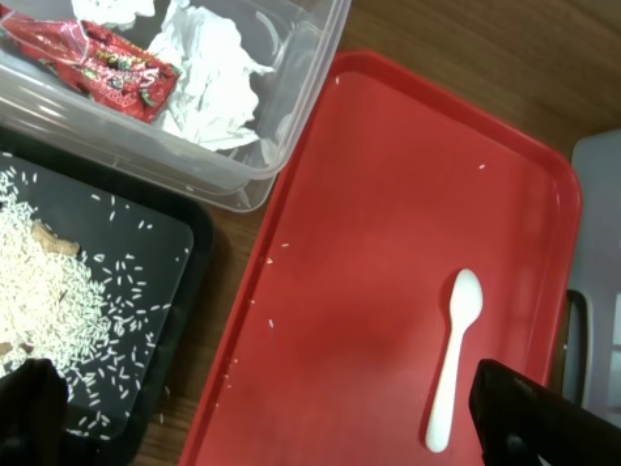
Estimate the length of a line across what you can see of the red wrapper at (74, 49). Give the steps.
Real span ≈ 4.5 cm
Edges: (60, 76), (90, 23)
Span in the image = sqrt((90 - 60)^2 + (76 - 23)^2) = 61 px
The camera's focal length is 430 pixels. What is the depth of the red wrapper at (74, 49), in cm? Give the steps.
Depth = focal length * real span / span in the image = 430 * 4.5 / 61 = 31.7 cm
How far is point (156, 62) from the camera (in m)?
0.307
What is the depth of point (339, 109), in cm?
37.0
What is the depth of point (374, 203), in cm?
37.0
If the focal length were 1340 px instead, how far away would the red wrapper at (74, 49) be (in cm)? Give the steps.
Depth = focal length * real span / span in the image = 1340 * 4.5 / 61 = 98.9 cm
